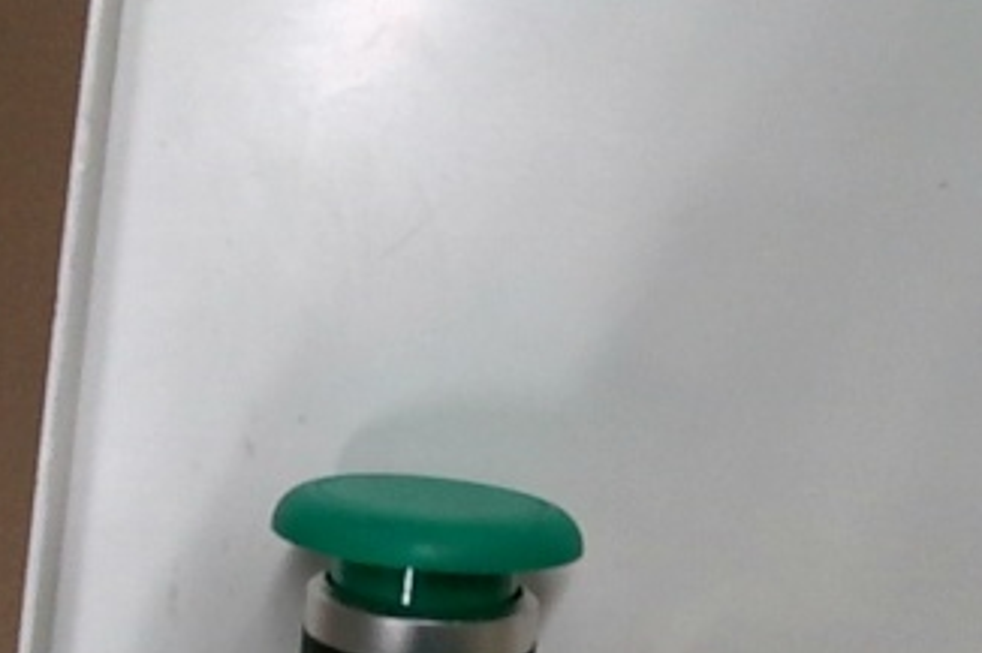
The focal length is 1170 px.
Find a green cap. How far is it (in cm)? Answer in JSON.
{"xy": [426, 549], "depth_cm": 13.1}
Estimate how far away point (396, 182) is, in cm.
16.2
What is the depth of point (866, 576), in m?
0.17
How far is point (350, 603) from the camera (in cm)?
13.6
